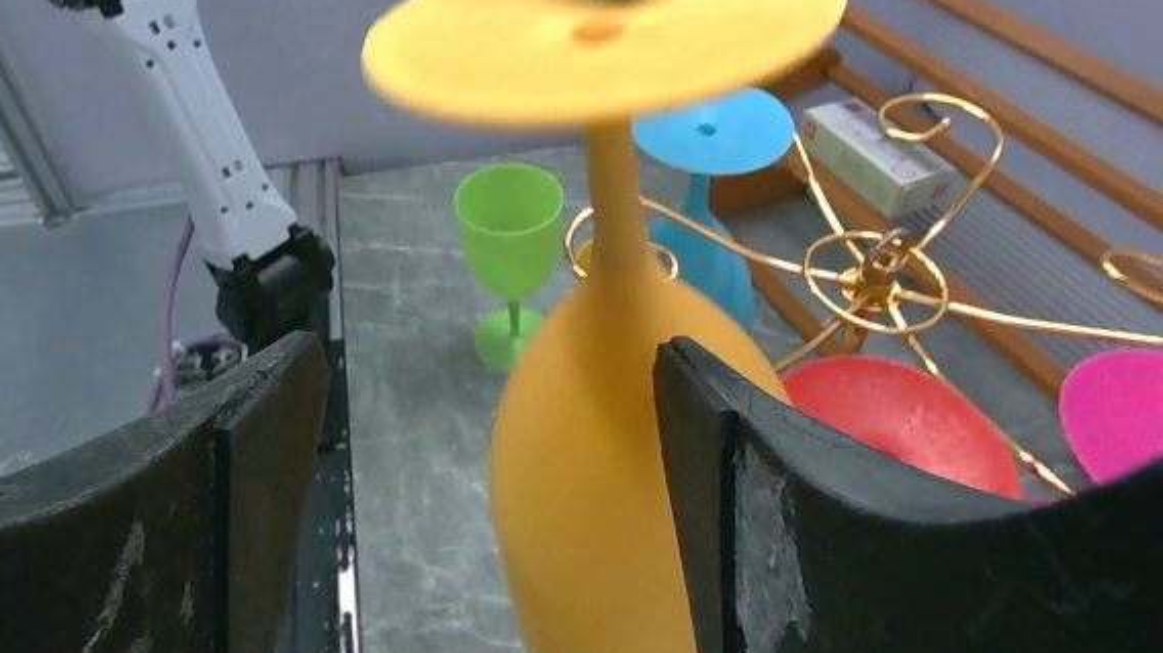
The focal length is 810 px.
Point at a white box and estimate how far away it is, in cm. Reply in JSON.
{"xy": [897, 177], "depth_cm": 58.3}
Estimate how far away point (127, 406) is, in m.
0.678
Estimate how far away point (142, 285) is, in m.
0.785
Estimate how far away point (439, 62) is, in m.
0.119
